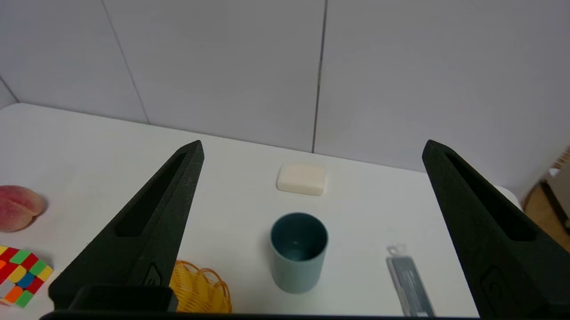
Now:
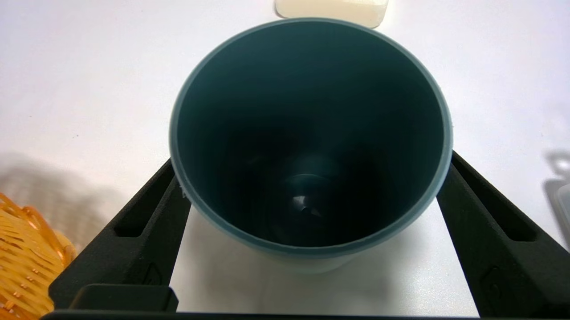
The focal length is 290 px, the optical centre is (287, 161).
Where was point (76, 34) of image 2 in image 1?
hidden
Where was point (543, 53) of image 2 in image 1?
[388, 203]
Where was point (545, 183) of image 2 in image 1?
[386, 258]
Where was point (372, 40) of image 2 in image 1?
[309, 217]
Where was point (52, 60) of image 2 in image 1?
hidden
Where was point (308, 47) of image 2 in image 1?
[294, 218]
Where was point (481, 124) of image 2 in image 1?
[363, 235]
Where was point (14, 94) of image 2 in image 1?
hidden
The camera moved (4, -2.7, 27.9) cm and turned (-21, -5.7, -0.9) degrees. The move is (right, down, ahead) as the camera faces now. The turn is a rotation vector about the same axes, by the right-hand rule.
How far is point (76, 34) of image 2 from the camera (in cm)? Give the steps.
In image 1: hidden, so can't triangulate
Depth by eye: about 26.2 cm
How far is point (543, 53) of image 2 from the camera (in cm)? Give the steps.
In image 1: (388, 203)
Lens distortion: small
Without the rotation = (388, 203) rotated by (21, 5.7, 0.9) degrees = (424, 97)
Parallax in x = 424 - 543 = -119 px
Pixels from centre = 424 - 287 = 137 px
Depth = (focal length * move right - pixels from centre * move ahead) / parallax = (290 * 4 - 137 * 27.9) / (-119) = (1160 - 3822.3) / (-119) = -2662.3 / (-119) = 22.4 cm
